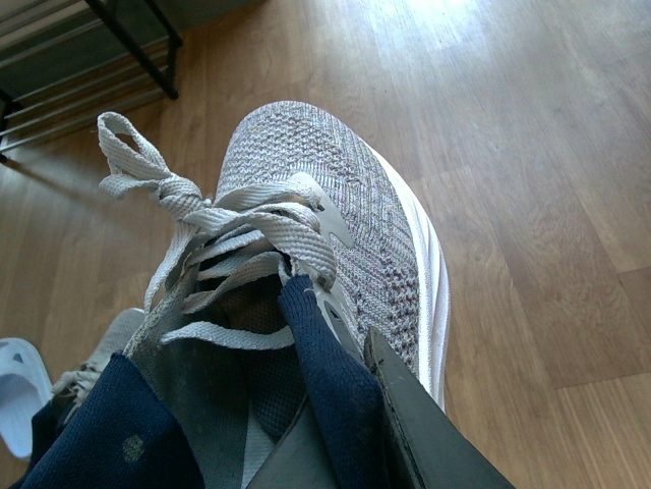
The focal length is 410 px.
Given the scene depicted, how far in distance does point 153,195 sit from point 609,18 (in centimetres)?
82.6

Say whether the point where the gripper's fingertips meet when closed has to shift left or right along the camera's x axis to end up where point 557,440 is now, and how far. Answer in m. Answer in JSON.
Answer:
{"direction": "right", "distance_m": 0.254}

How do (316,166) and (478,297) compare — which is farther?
(478,297)

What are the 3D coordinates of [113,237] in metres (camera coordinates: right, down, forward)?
(-0.418, -0.022, 0.794)

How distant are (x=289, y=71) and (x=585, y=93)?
21.00 inches

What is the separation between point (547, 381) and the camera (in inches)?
18.83

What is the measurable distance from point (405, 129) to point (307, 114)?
1.661ft

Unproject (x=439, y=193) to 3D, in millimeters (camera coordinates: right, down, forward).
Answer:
(171, -84, 605)

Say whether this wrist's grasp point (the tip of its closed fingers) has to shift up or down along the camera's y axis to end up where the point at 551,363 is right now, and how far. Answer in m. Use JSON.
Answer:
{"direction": "down", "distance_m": 0.115}

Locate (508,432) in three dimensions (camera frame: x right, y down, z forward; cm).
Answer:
(21.3, 21.3, 46.8)

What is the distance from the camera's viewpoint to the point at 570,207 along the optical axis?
551 mm

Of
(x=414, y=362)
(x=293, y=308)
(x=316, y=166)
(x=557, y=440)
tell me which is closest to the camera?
(x=293, y=308)

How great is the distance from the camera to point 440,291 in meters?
0.151

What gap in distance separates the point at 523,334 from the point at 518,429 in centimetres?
11.2

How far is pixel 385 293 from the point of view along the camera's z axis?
0.141 m

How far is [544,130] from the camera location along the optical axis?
60.5 cm

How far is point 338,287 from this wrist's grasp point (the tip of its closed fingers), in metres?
0.014

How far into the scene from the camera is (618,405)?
1.483 ft

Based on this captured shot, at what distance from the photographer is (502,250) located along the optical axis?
1.804ft

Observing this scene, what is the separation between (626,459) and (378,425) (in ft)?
1.700

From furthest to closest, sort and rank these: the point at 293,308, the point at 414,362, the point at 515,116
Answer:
the point at 515,116, the point at 414,362, the point at 293,308

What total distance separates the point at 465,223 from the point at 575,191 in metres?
0.155

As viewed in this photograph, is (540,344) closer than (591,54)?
Yes

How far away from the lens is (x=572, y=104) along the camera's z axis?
2.004ft

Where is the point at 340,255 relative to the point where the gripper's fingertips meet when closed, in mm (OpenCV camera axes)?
(-3, -20, 44)

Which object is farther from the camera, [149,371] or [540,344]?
[540,344]

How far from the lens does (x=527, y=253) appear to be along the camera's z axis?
1.773 ft
